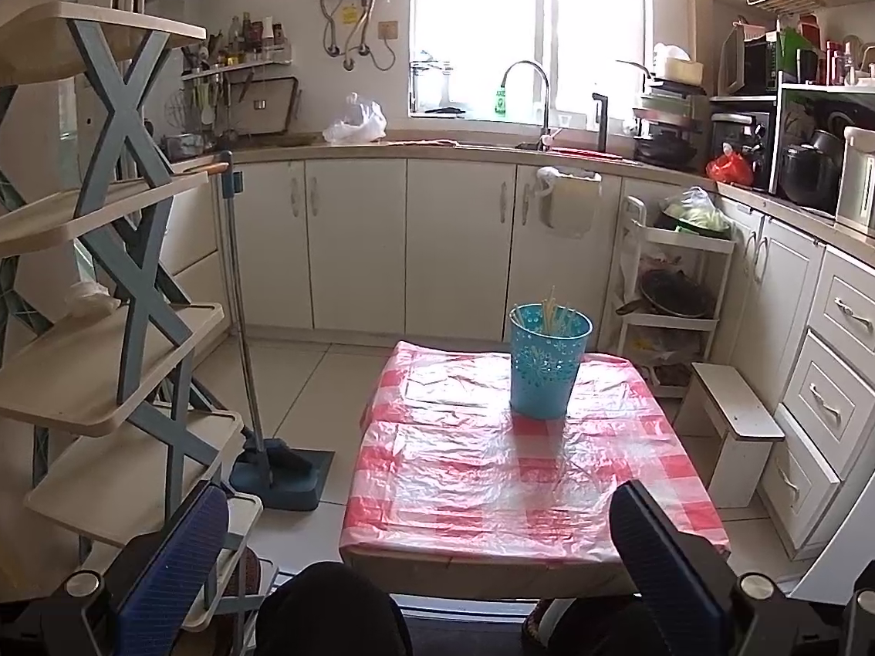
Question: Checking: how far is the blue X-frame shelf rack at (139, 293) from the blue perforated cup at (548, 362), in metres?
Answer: Roughly 0.559 m in a straight line.

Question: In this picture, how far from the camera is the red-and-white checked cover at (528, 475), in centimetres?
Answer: I'd estimate 62.9 cm.

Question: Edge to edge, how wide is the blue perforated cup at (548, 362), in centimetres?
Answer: Around 11.5 cm, I'd say.

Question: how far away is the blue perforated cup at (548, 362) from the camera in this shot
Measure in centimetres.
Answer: The camera is 69.9 cm from the blue perforated cup at (548, 362).

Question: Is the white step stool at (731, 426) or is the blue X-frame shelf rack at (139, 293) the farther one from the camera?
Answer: The white step stool is the farther one.

